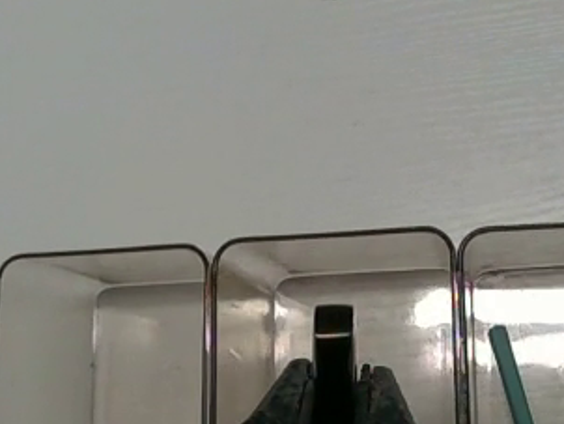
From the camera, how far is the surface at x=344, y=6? 320 millimetres from the camera.
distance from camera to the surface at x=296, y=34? The camera is 324 millimetres from the surface at x=296, y=34.
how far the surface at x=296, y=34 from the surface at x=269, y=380 About 146 millimetres apart.
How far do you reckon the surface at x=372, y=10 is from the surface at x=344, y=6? Around 12 millimetres, point to point.
